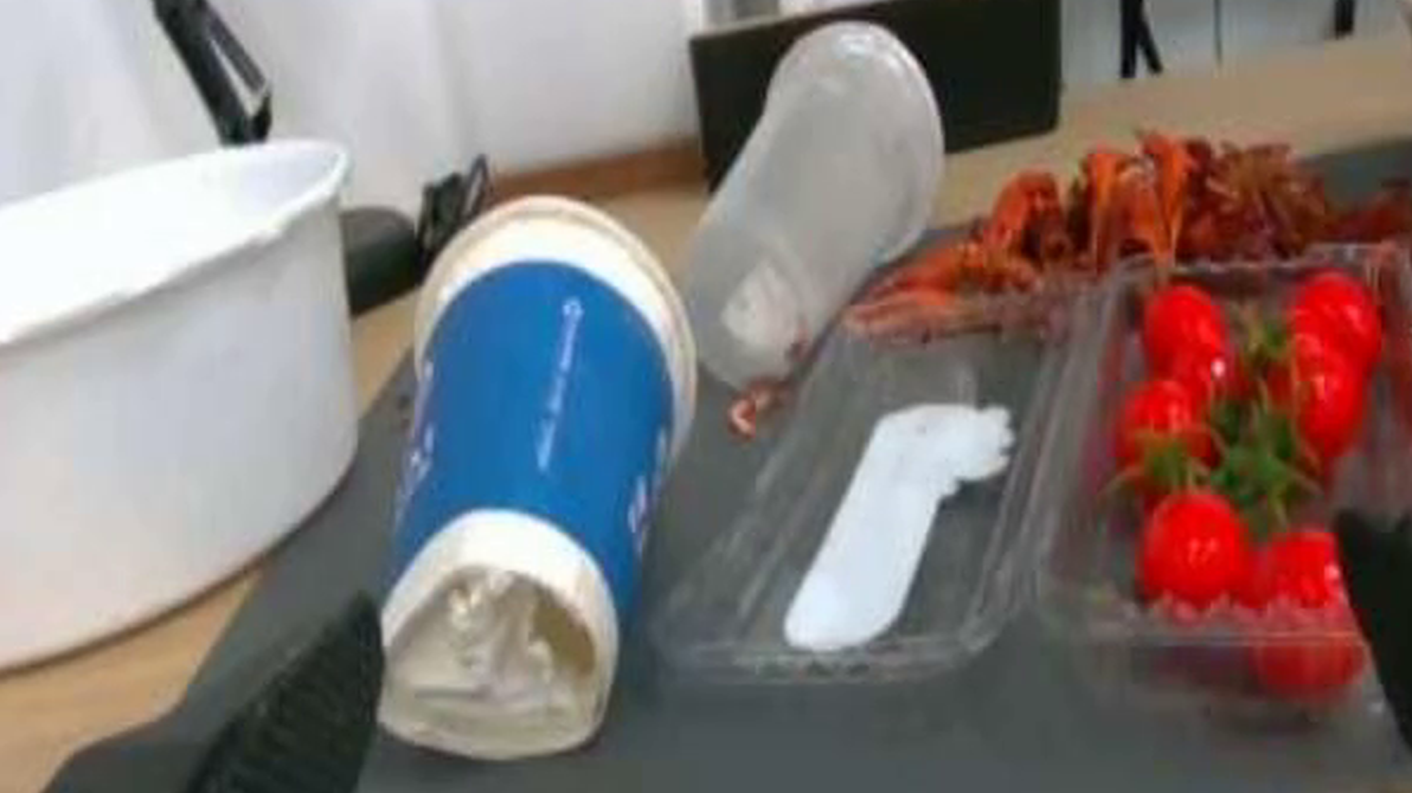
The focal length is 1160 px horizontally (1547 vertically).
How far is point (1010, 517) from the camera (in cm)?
33.0
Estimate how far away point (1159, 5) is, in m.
2.672
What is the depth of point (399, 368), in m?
0.589
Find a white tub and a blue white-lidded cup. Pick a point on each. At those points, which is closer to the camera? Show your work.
White tub: pixel (24, 379), depth ≈ 35.2 cm
Blue white-lidded cup: pixel (534, 462), depth ≈ 29.8 cm
Compare the depths: 29.8 < 35.2
Answer: blue white-lidded cup
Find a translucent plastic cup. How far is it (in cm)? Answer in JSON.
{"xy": [816, 190], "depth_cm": 49.7}
